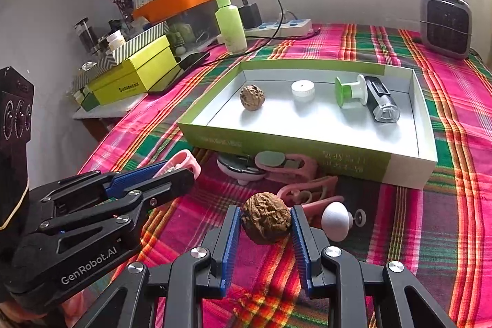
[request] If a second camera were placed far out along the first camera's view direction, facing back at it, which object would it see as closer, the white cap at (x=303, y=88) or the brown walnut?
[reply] the white cap
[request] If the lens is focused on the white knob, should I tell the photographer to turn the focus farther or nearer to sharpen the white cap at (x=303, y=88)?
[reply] farther
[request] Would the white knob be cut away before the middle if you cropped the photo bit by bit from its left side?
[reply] no
